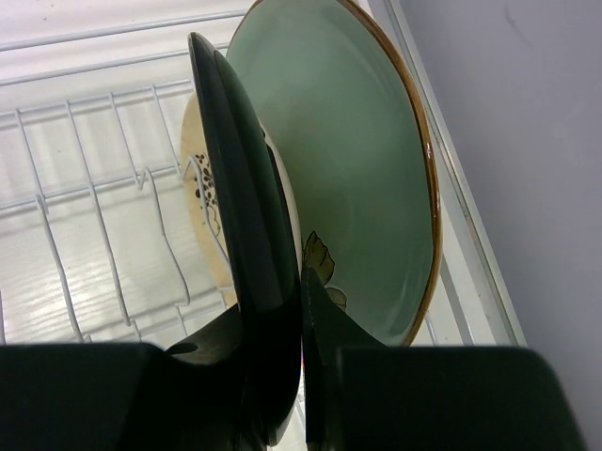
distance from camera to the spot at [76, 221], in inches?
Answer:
The spot at [76, 221] sits about 11.0in away.
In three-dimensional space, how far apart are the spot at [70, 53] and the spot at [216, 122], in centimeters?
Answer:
Looks like 27.9cm.
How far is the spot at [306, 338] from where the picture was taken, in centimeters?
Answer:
Maybe 8.2cm.
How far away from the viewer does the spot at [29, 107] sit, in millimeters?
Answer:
Roughly 279mm from the viewpoint.
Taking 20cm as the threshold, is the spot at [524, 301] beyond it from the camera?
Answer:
yes
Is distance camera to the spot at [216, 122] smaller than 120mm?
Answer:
yes
